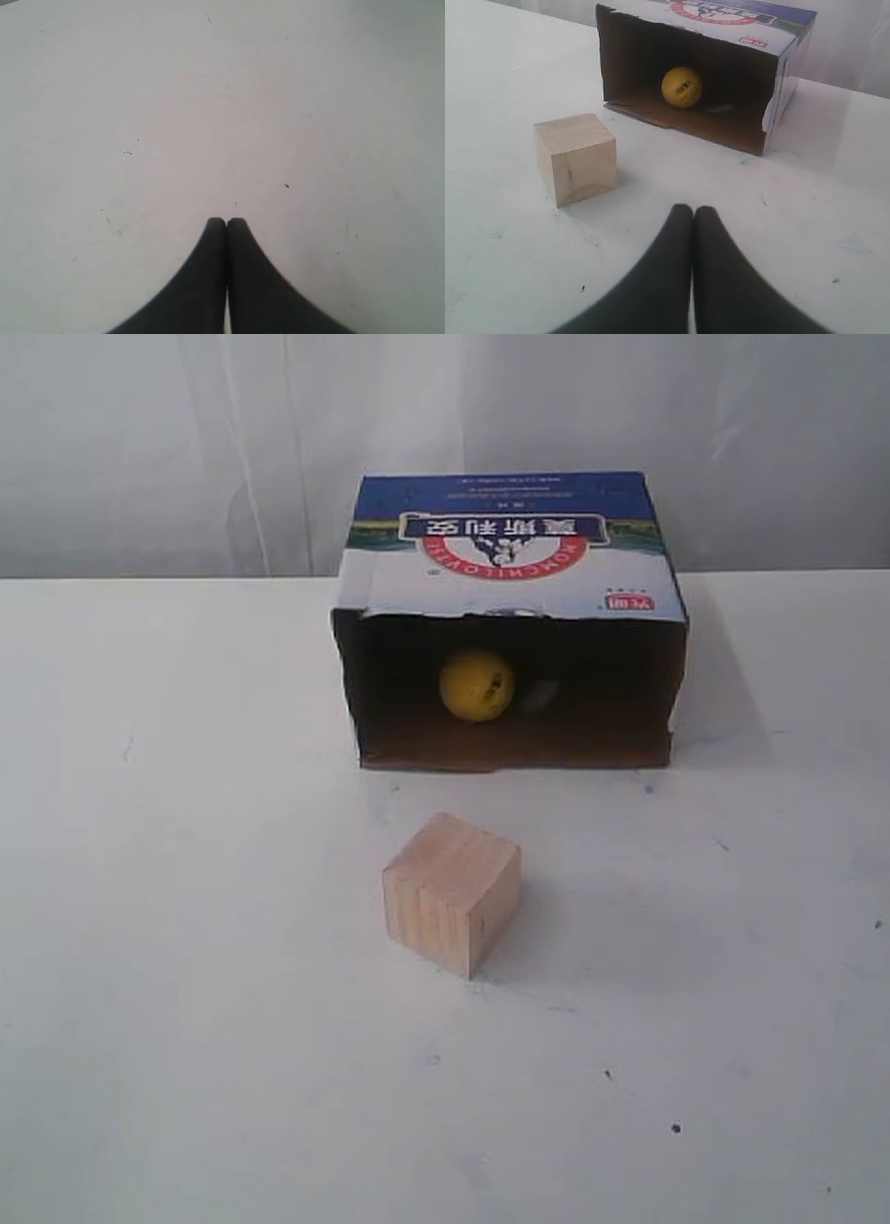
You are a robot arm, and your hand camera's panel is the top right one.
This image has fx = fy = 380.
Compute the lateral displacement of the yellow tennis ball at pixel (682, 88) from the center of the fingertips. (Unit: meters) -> left 0.011
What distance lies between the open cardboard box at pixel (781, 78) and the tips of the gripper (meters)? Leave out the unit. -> 0.352
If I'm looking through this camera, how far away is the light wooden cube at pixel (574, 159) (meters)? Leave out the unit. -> 0.353
